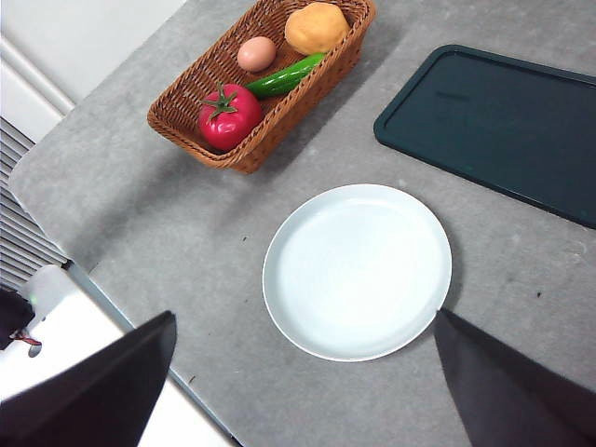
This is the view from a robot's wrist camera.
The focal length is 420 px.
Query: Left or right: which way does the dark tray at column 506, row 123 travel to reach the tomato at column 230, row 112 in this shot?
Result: left
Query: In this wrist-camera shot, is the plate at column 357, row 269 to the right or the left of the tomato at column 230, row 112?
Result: right
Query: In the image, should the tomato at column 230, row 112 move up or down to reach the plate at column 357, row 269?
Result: down
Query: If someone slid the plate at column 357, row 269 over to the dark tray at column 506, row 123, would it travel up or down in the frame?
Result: up
